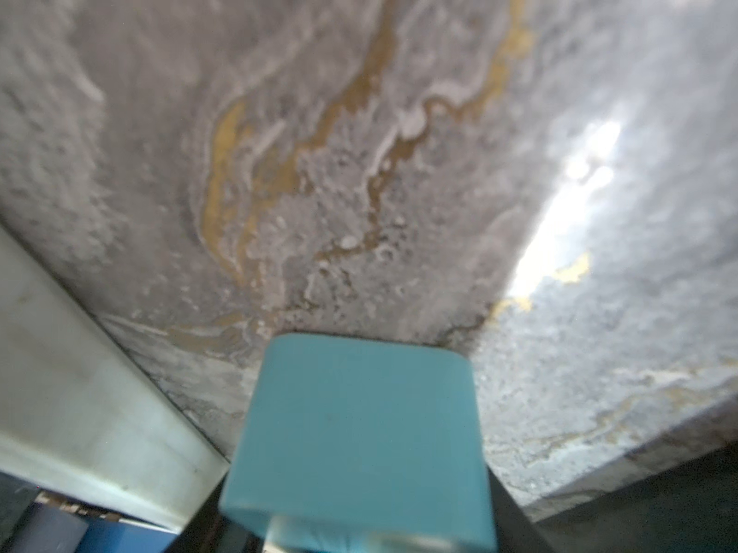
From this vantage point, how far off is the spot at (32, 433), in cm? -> 6.6 cm.
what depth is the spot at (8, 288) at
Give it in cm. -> 5.9 cm.
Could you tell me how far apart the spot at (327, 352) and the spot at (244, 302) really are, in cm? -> 2.1 cm.
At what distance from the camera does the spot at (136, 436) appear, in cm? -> 9.6 cm.
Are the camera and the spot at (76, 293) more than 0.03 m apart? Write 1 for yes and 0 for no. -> 1
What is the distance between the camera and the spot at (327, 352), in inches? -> 2.6 in.
